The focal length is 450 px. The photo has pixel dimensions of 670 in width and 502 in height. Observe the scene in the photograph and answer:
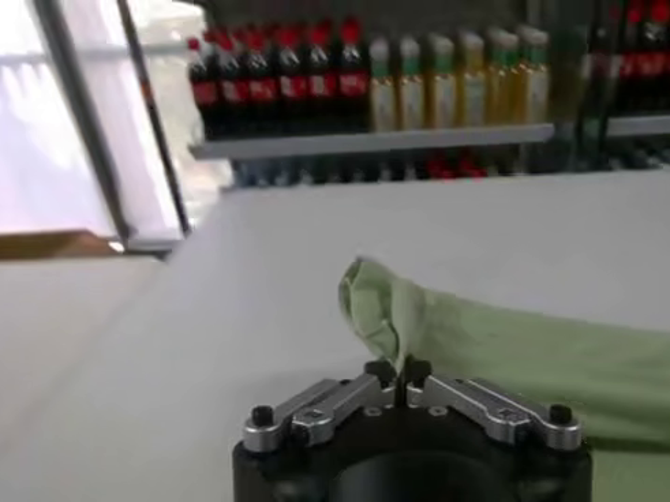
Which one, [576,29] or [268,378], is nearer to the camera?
[268,378]

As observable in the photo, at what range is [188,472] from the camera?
0.261 m

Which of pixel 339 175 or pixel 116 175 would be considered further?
pixel 116 175

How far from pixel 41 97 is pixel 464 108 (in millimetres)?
1634

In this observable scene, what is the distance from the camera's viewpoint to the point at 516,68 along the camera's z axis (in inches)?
40.16

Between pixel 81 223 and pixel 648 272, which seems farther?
pixel 81 223

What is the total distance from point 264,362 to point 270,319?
0.050 metres

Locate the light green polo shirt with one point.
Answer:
(573, 368)

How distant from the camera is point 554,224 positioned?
46.6cm

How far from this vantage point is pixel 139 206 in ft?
6.606

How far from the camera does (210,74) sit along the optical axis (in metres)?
1.078

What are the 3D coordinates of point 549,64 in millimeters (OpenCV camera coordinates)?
(497, -432, 1010)

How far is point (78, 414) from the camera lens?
0.312 meters

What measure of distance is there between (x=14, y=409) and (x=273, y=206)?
33.9 cm

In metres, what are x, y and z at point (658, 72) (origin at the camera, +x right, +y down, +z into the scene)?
(0.746, -0.411, 0.983)

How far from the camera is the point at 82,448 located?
0.942 ft

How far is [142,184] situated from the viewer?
6.445 ft

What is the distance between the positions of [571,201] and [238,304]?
39.3cm
